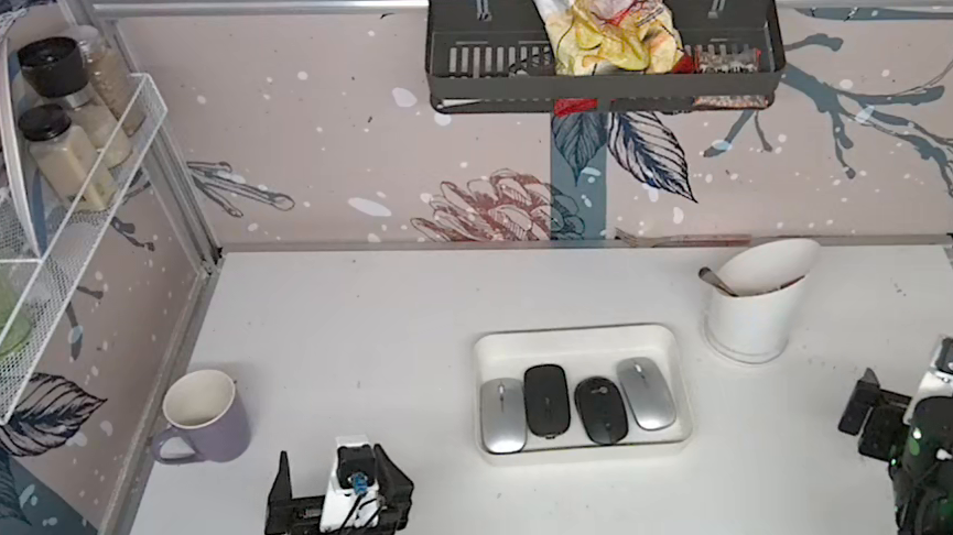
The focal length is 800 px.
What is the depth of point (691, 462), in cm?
99.2
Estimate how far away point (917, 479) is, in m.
0.676
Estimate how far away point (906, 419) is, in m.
0.768
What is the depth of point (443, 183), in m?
1.200
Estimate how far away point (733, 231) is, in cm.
124.9
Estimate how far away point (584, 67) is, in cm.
87.6
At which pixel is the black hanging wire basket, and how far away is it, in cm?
(487, 54), 95.0 cm
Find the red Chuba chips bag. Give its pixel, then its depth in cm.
(607, 10), 86.7 cm
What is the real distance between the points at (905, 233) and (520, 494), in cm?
74.5
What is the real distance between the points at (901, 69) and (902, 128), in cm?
10.2
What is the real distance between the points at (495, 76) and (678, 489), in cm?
54.1
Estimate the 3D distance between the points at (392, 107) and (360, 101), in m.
0.043
